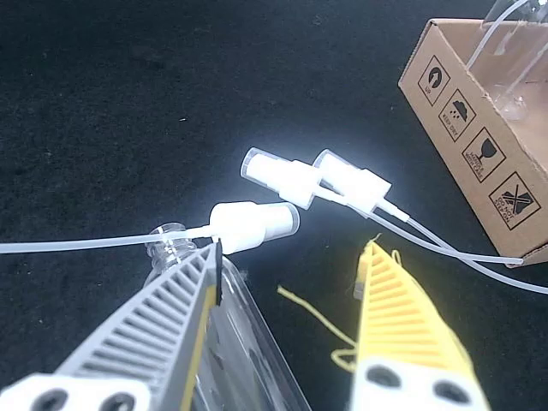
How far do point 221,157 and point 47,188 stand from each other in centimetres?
9.5

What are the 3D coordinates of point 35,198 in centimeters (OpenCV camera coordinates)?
(-12.0, -0.1, 20.4)

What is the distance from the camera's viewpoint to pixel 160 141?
0.235 metres

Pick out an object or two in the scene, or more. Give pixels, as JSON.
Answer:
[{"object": "clear uncapped bottle", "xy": [170, 241]}]

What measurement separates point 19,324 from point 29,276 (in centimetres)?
2.3

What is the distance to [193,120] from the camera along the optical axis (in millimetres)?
250

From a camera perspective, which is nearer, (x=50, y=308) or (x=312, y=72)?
(x=50, y=308)

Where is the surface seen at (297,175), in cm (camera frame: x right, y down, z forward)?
(1.6, -1.3, 19.8)

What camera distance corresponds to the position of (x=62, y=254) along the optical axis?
0.630 feet

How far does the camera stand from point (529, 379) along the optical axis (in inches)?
7.01

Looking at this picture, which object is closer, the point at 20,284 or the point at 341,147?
the point at 20,284

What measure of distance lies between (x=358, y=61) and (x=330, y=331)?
0.739 feet

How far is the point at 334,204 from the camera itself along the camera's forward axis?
222 mm

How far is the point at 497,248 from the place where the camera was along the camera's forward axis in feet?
0.713

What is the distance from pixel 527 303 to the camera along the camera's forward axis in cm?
20.1

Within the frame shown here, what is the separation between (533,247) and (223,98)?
201 mm

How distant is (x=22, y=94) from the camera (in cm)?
24.5

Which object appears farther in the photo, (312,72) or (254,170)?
(312,72)
